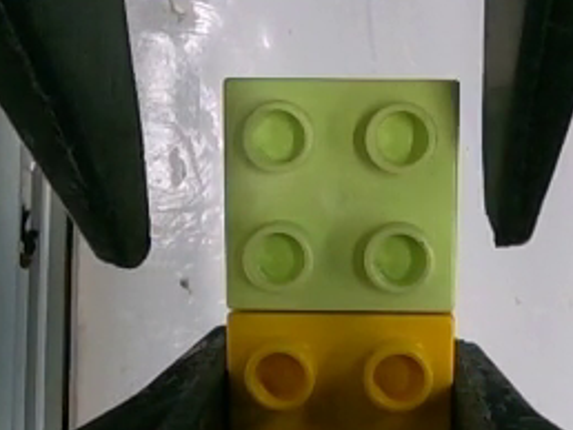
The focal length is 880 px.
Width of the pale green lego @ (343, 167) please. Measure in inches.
For the pale green lego @ (343, 167), the width is 1.2 inches.
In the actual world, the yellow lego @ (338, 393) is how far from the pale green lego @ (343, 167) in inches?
The yellow lego @ (338, 393) and the pale green lego @ (343, 167) sit about 1.2 inches from each other.
